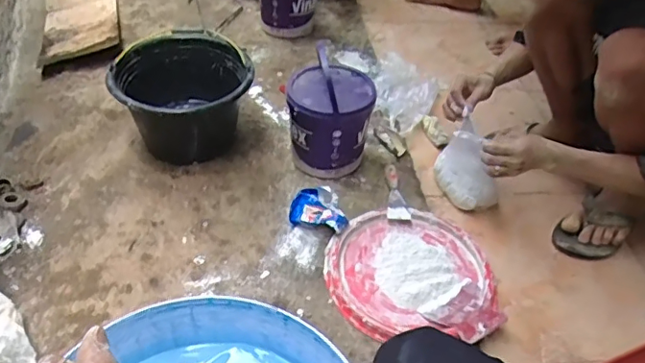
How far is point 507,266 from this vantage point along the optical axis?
3.398 feet

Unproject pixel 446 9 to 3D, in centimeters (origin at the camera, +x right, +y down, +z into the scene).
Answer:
(41.5, -57.5, 179.4)

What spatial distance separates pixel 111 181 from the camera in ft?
3.804

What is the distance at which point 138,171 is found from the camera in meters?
1.175

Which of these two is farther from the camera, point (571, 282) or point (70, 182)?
point (70, 182)

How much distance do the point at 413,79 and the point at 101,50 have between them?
0.864m

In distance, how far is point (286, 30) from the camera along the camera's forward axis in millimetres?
1599

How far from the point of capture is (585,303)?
997 mm

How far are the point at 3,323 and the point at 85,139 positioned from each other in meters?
0.541

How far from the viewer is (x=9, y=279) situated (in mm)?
980

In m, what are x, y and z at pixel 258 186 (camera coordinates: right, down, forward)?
(-0.139, 0.012, 1.173)

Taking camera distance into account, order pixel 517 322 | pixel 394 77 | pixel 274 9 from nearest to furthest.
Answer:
1. pixel 517 322
2. pixel 394 77
3. pixel 274 9

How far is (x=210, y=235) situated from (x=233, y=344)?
518 millimetres

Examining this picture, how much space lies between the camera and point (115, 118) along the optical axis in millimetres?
1314

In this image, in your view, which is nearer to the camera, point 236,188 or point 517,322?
point 517,322

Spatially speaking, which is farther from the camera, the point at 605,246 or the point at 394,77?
the point at 394,77

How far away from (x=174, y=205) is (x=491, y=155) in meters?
0.641

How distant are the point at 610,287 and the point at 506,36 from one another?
866 millimetres

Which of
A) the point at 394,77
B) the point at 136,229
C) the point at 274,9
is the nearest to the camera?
the point at 136,229

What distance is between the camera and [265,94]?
1405 millimetres

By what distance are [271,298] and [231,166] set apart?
0.353m

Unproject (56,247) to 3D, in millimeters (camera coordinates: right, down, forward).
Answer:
(-509, 126, 1027)

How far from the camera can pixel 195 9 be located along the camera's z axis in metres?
1.668
